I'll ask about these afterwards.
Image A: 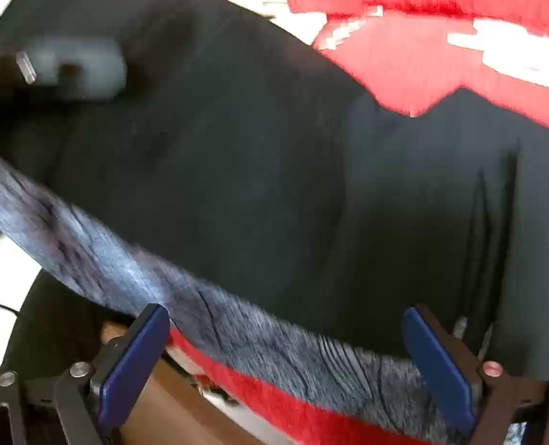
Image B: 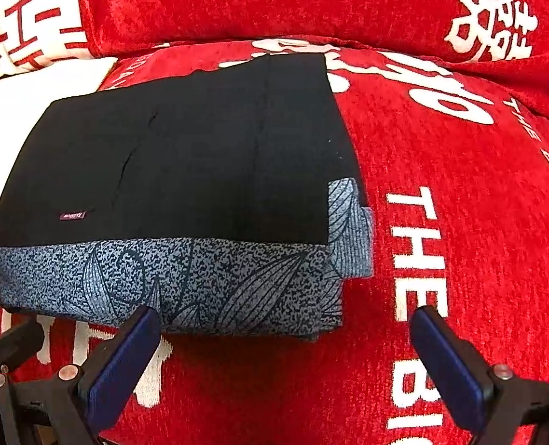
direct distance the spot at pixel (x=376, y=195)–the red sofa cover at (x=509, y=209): 14.3 cm.
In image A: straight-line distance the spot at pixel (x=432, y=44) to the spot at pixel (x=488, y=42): 7.0 cm.
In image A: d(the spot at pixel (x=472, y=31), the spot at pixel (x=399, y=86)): 17.3 cm.
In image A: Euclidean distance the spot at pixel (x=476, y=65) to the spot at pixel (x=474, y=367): 25.8 cm.
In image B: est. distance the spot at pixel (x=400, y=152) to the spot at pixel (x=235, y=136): 16.1 cm.
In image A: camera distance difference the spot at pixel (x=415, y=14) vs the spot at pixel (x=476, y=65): 11.0 cm.
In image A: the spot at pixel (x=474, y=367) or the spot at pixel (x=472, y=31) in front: The spot at pixel (x=474, y=367).
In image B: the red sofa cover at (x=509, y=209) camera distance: 21.9 cm.
